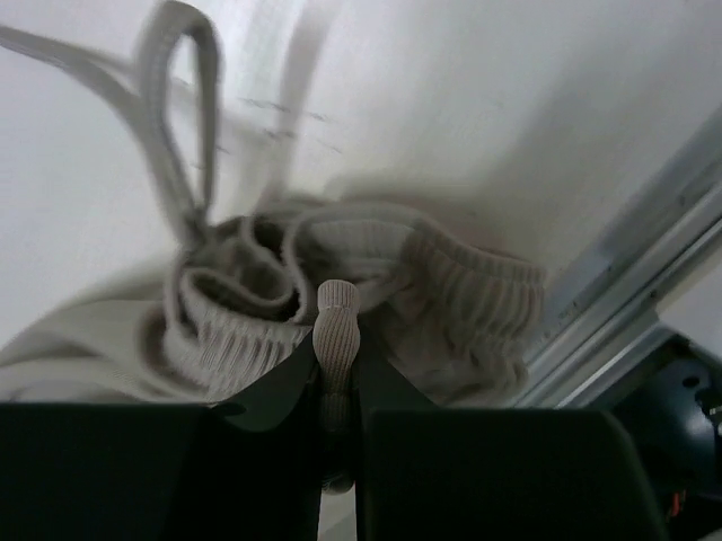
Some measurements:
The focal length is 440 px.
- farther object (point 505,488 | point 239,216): point 239,216
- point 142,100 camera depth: 17cm
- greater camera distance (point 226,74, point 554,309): point 554,309
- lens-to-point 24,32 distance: 17cm
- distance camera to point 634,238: 18cm
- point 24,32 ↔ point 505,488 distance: 22cm
